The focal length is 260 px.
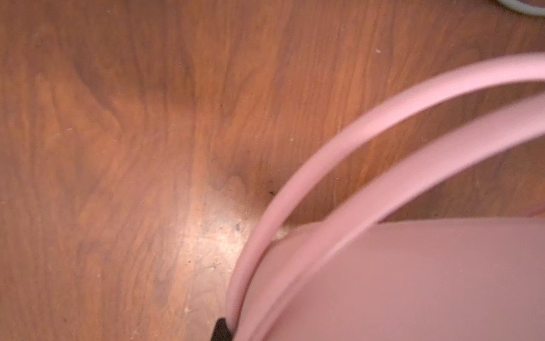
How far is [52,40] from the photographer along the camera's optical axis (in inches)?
5.10

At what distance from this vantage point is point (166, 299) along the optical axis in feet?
0.621

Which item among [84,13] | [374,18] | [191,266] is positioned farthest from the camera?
[191,266]

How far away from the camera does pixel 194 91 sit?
153 mm

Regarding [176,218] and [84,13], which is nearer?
[84,13]

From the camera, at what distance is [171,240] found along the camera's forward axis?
6.95 inches

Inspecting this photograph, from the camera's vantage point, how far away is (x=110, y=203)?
0.526 feet

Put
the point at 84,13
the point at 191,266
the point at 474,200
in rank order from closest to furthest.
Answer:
the point at 84,13
the point at 191,266
the point at 474,200

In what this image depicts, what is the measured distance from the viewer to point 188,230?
0.580ft

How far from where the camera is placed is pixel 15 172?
142 mm

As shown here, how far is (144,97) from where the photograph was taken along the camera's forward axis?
14.8 cm

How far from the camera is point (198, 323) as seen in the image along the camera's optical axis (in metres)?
0.202

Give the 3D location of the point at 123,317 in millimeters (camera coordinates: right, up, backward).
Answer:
(-118, -109, -186)

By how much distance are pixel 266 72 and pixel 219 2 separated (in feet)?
0.143

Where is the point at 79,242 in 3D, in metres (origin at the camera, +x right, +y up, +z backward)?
(-0.136, -0.047, -0.163)

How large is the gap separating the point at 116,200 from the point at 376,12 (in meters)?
0.194

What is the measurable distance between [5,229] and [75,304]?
70mm

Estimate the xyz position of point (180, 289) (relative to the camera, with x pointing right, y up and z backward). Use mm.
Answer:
(-72, -87, -189)

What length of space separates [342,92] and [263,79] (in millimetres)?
51

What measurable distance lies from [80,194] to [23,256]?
2.52 inches

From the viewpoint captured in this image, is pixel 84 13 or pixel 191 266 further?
pixel 191 266

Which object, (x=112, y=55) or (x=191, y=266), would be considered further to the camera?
(x=191, y=266)

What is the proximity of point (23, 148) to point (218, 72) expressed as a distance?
128 mm
